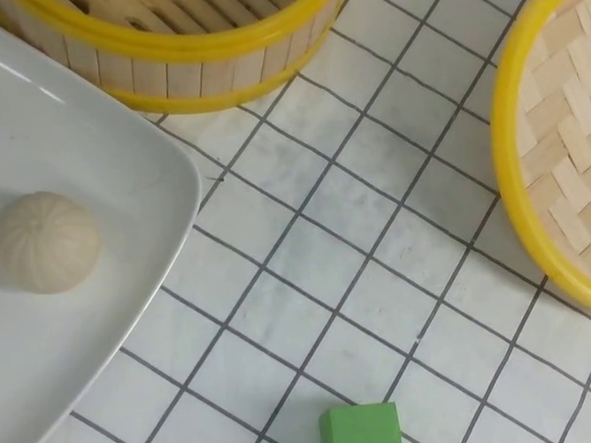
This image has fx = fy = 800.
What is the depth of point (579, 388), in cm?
45.7
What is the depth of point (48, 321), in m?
0.417
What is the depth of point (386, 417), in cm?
39.5
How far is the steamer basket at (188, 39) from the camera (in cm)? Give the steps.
True span ≈ 16.7 cm
Opposite edges: (26, 41), (322, 41)
Apparent span = 322 - 26 = 296 px
Depth = focal length * true span / apparent span = 800 * 16.7 / 296 = 45.1 cm
